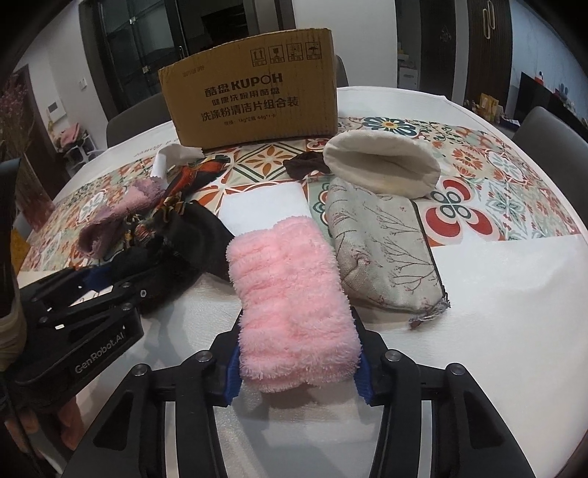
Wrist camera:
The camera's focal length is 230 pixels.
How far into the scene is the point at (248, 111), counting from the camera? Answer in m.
About 0.249 meters.
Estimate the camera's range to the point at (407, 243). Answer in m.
0.143 meters or so.
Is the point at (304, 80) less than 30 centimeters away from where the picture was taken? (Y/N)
Y
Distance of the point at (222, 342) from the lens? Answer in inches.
The point at (222, 342) sits about 3.5 inches away.
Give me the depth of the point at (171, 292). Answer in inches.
Looks like 6.1 inches.
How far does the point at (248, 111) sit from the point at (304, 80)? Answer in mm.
It comes to 84 millimeters.
